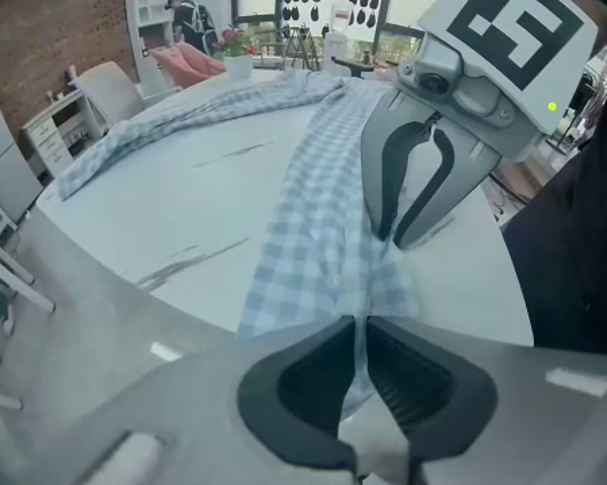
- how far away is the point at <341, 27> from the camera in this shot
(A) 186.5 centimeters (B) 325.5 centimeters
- (A)
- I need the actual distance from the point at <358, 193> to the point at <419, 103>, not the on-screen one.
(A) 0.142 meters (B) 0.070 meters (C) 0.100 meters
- (C)
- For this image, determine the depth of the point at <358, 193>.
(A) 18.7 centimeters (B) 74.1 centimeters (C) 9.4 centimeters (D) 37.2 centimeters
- (A)
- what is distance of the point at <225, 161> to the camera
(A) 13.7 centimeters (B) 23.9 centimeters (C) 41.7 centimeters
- (B)
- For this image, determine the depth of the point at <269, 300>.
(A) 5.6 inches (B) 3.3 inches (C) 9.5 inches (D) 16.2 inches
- (A)
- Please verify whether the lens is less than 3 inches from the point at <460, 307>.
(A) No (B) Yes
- (A)
